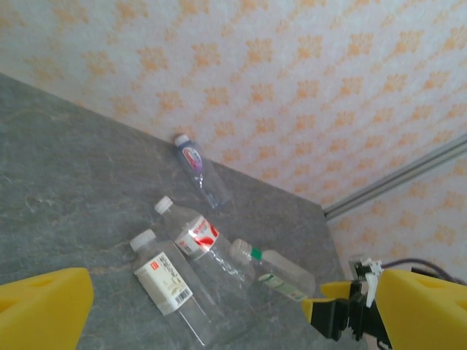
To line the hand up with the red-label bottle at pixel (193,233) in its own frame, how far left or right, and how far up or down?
6.9 centimeters to the left; 23.5 centimeters down.
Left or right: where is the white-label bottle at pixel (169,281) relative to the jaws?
Left.
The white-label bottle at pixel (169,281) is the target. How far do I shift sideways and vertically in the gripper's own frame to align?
9.6 centimeters to the left; 25.9 centimeters down.
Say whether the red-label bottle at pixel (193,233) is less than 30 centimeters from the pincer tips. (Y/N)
N.
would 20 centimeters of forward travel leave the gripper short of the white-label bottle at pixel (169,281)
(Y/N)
Y.
